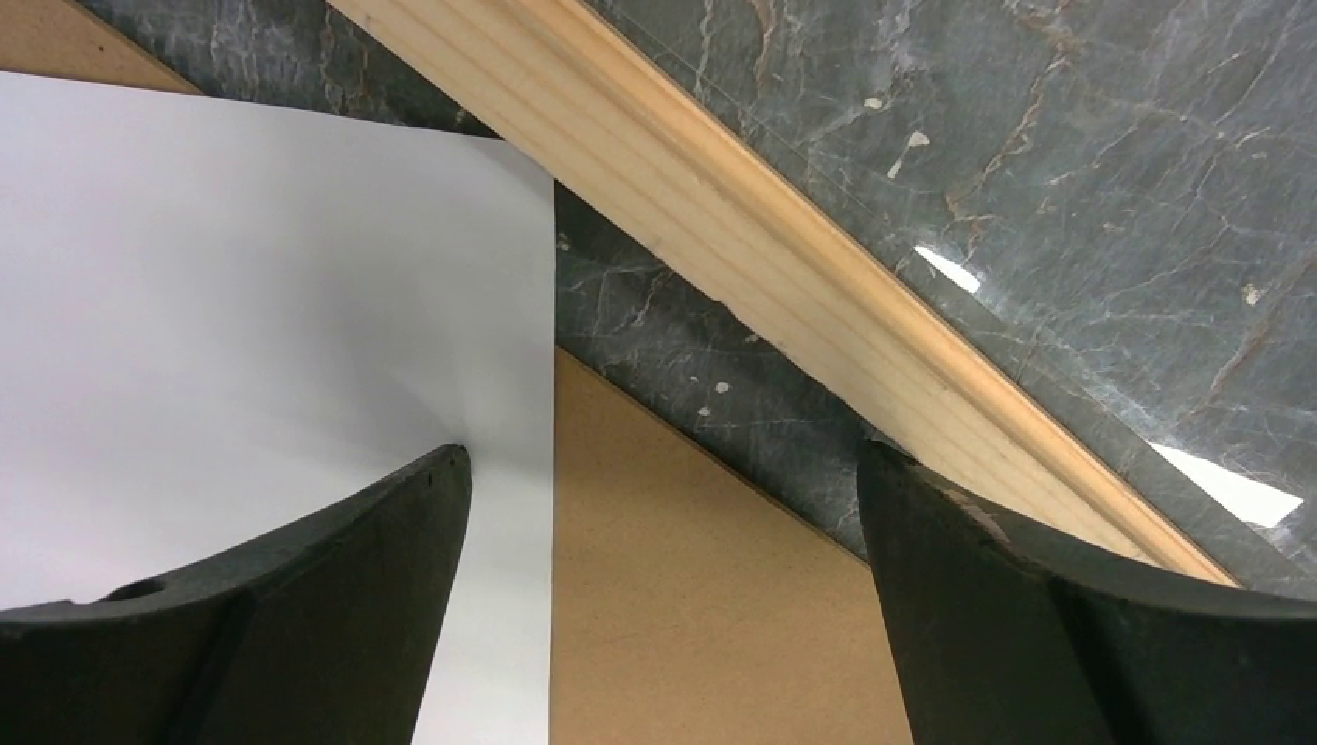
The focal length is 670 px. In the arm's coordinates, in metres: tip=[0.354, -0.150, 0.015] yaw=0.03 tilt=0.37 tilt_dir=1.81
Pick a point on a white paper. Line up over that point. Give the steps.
White paper: at (277, 264)
Where the gripper would land: (660, 456)
Error right in the image ~ -0.076 m
Error up in the image ~ 0.044 m
Image right, in the arm's axes = (cos(yaw), sin(yaw)) = (cos(0.03), sin(0.03)) = (1.000, 0.030)
Image up, in the arm's axes = (-sin(yaw), cos(yaw)) = (-0.030, 1.000)
Move = error right * image right + error up * image up = -0.076 * (1.000, 0.030) + 0.044 * (-0.030, 1.000) = (-0.077, 0.042) m
Target = tip + move = (0.354, -0.150) + (-0.077, 0.042) = (0.277, -0.108) m
Length of the move = sqrt((-0.077)**2 + 0.042**2) = 0.088 m
Lined up to begin with (within 0.02 m)? 0.088 >= 0.02, so no
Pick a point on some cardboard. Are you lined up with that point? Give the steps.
Cardboard: at (719, 640)
Where the gripper would land: (660, 456)
Error right in the image ~ 0.015 m
Error up in the image ~ -0.062 m
Image right, in the arm's axes = (cos(yaw), sin(yaw)) = (cos(0.03), sin(0.03)) = (1.000, 0.030)
Image up, in the arm's axes = (-sin(yaw), cos(yaw)) = (-0.030, 1.000)
Move = error right * image right + error up * image up = 0.015 * (1.000, 0.030) + (-0.062) * (-0.030, 1.000) = (0.017, -0.062) m
Target = tip + move = (0.354, -0.150) + (0.017, -0.062) = (0.371, -0.212) m
Length of the move = sqrt(0.017**2 + (-0.062)**2) = 0.064 m
Lined up (within 0.02 m)? 0.064 >= 0.02, so no
